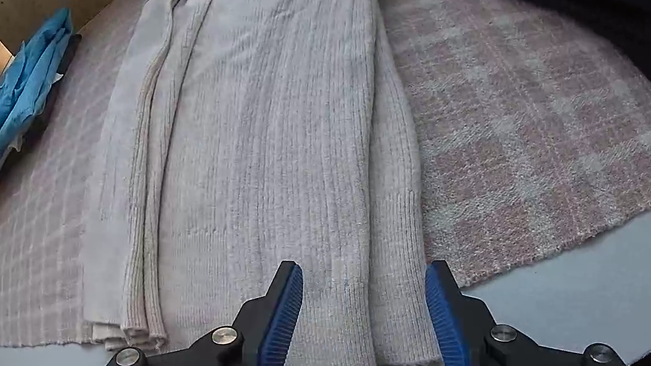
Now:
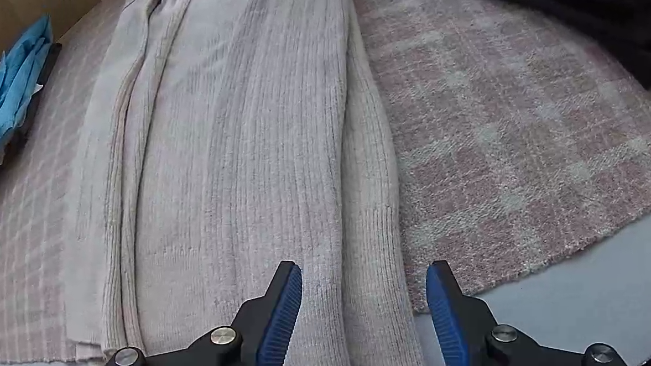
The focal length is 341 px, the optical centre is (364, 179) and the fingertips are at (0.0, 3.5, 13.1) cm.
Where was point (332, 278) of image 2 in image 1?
[360, 277]
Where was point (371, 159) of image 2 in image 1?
[395, 146]
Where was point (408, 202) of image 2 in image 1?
[429, 188]
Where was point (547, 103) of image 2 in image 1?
[561, 97]
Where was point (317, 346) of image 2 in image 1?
[344, 343]
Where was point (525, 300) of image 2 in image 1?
[539, 284]
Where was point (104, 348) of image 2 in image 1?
[123, 327]
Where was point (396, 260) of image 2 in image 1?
[417, 241]
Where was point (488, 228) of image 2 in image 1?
[505, 214]
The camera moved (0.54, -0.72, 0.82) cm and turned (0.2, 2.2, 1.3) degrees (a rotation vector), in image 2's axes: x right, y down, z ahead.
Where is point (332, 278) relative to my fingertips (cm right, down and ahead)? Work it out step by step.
In image 1: (360, 277)
Lens distortion: too large to triangulate
Estimated depth ≈ 14.6 cm
Right of the camera ≈ -1.4 cm
Down from the camera ≈ 4.4 cm
From the fingertips = (right, down, depth) - fingertips = (-1.4, 4.4, 14.6) - (0.0, 3.5, 13.1) = (-1.4, 0.9, 1.5) cm
Between the fingers? maybe
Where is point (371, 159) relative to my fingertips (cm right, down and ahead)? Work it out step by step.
In image 1: (395, 146)
Lens distortion: small
Corrected for the turn = (395, 146) rotated by (-0.2, -2.2, -1.3) degrees = (381, 147)
Parallax in y = 147 - 159 = -12 px
Pixels from centre = 147 - 179 = -32 px
Depth = (focal length × move down - pixels from centre × move ahead) / parallax = (341 × (-0.72) - (-32) × 0.82) / (-12) = (-245.52 - (-26.24)) / (-12) = -219.28 / (-12) = 18.3 cm
Right of the camera = (x - centre x) × depth / focal length = (371 - 364) × 18.3 / 341 = 0.4 cm
Down from the camera = (y - centre y) × depth / focal length = (159 - 179) × 18.3 / 341 = -1.1 cm
From the fingertips = (right, down, depth) - fingertips = (0.4, -1.1, 18.3) - (0.0, 3.5, 13.1) = (0.4, -4.6, 5.2) cm
Between the fingers? no
